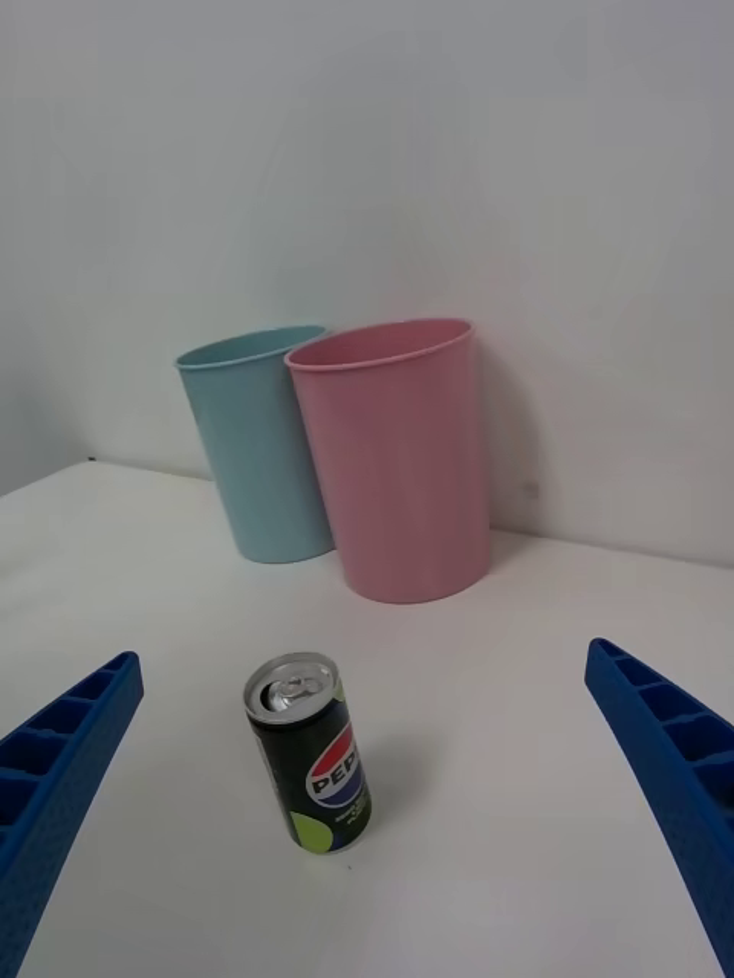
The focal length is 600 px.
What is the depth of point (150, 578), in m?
0.668
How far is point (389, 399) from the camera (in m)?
0.456
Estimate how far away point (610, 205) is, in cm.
44.8
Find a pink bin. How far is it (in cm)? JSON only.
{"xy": [401, 454], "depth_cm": 47.8}
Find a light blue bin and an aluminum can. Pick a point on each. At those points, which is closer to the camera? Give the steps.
Light blue bin: at (262, 442), depth ≈ 58.3 cm
Aluminum can: at (312, 749), depth ≈ 30.6 cm
Compare the depths: 30.6 < 58.3
Closer: aluminum can
